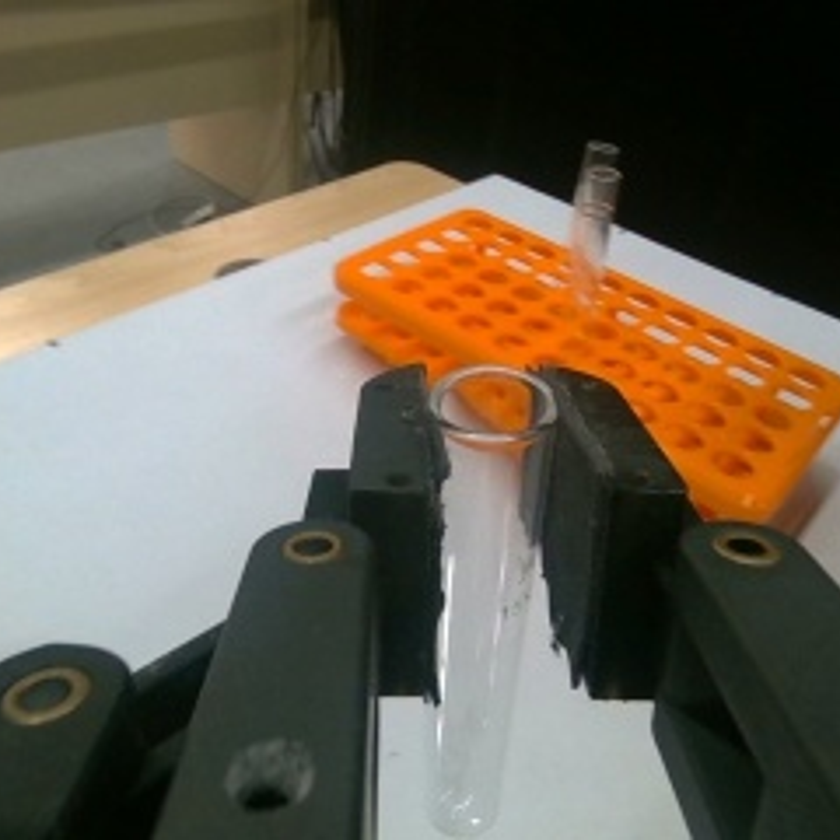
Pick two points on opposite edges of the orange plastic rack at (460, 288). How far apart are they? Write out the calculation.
Real size ≈ 24.1 cm
Opposite edges: (365, 250), (807, 461)
Size in pixels = √((807 − 365)² + (461 − 250)²) = 490 px
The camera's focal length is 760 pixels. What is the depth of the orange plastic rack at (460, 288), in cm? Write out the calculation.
Distance from the camera = focal length × real size ÷ size in pixels = 760 × 24.1 ÷ 490 = 37.4 cm
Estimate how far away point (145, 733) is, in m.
0.064
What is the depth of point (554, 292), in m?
0.400
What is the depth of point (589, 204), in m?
0.365
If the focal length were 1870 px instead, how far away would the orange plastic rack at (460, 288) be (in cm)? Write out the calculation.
Distance from the camera = focal length × real size ÷ size in pixels = 1870 × 24.1 ÷ 490 = 92.0 cm
